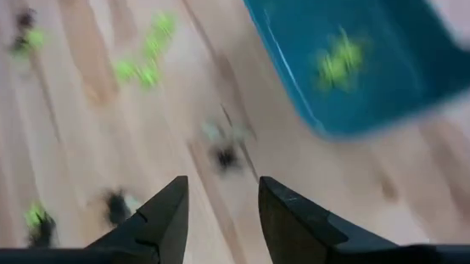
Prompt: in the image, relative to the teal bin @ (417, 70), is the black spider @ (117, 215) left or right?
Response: Left

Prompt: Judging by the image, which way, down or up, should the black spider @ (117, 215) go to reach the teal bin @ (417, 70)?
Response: Up

